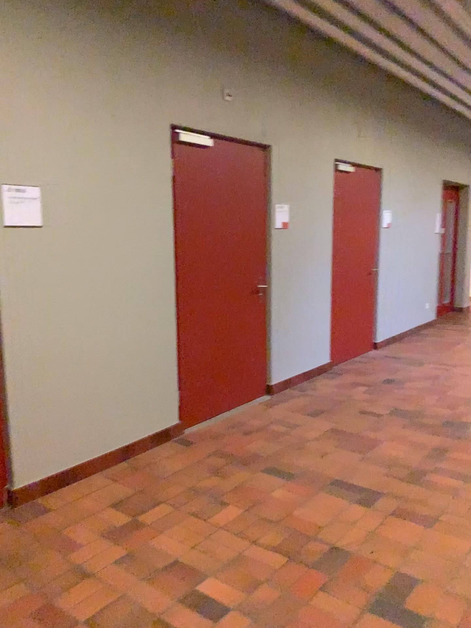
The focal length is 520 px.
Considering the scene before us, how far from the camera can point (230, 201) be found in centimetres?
417

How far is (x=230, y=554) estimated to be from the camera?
2357 mm

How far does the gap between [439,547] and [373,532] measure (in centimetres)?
30

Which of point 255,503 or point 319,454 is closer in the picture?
point 255,503

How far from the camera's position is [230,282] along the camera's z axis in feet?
14.0

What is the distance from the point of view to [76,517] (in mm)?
2670

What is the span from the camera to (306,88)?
4.82 m

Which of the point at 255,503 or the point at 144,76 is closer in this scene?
the point at 255,503

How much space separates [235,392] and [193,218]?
5.02 ft

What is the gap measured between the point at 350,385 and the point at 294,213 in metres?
1.71

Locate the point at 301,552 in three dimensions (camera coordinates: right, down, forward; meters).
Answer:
(0.31, 1.11, 2.37)

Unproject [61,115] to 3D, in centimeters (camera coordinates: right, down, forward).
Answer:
(-95, -105, 287)

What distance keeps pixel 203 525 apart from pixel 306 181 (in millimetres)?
3377

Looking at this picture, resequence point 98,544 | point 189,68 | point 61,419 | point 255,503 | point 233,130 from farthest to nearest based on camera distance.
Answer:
point 233,130, point 189,68, point 61,419, point 255,503, point 98,544

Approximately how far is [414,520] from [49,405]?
2047 millimetres

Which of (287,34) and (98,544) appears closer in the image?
(98,544)

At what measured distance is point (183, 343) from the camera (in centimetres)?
385

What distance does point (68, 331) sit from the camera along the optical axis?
3.02 meters

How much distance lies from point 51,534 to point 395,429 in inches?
96.0

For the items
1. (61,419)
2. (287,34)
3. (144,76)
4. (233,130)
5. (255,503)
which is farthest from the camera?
(287,34)

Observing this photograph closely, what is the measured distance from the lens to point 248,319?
178 inches

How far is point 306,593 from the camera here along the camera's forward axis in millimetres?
2100

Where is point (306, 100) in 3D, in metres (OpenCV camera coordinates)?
(0.67, -1.92, 4.84)
